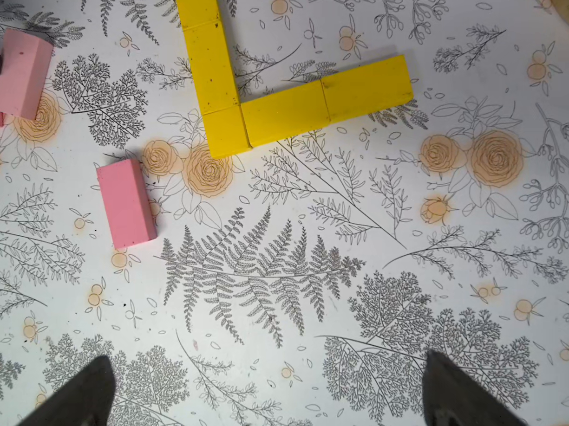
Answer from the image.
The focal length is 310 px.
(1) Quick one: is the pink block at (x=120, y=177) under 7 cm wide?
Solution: Yep.
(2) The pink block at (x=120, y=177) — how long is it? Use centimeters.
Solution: 6.0 cm.
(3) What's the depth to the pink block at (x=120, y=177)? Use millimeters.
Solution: 239 mm.
